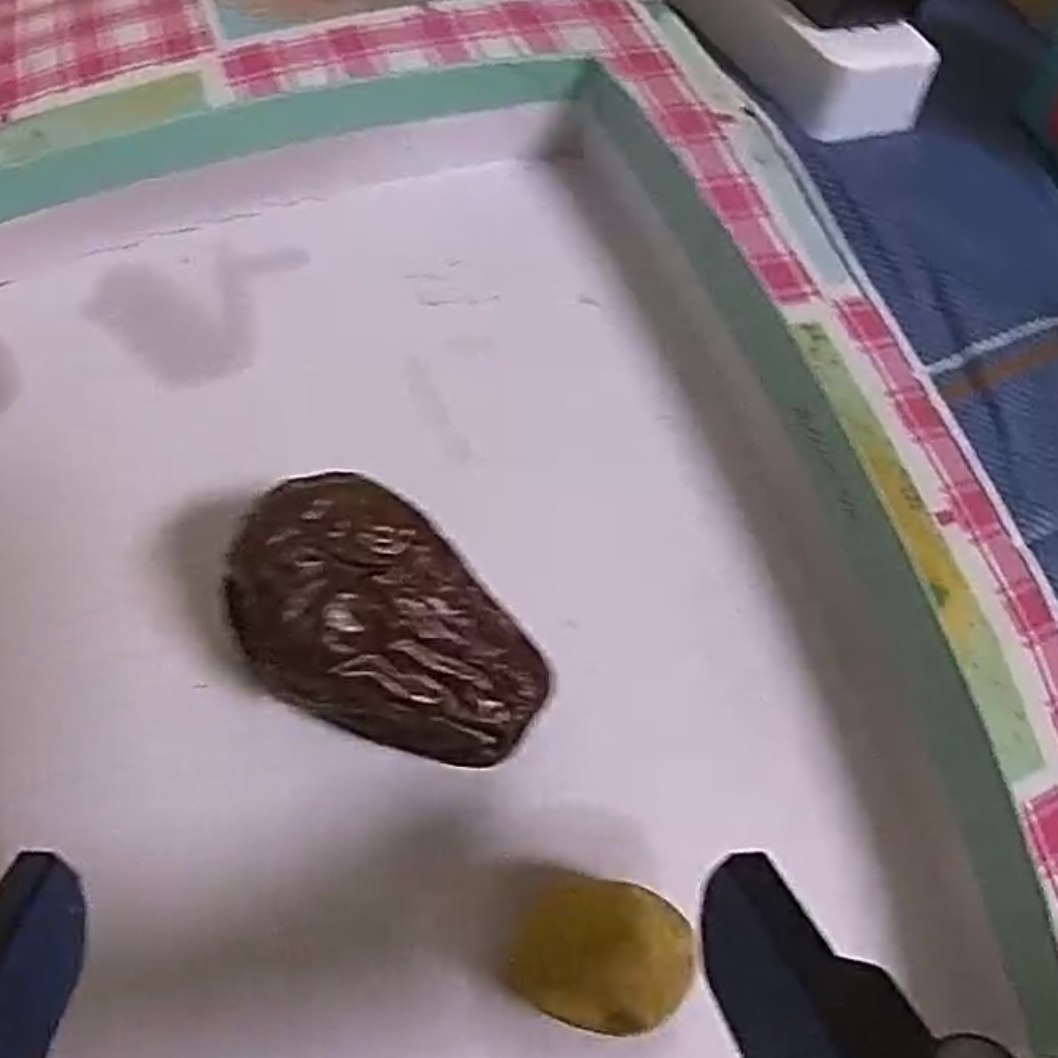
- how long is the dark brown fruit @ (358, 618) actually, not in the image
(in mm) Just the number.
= 54
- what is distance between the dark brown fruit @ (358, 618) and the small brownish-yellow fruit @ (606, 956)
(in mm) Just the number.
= 62
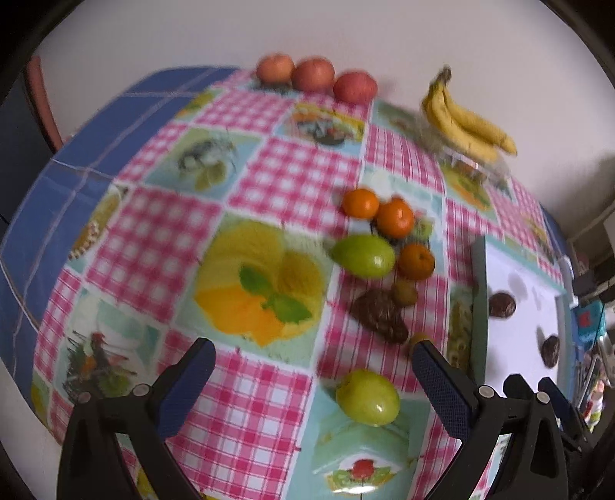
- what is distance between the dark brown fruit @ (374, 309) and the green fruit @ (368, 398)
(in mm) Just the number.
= 64
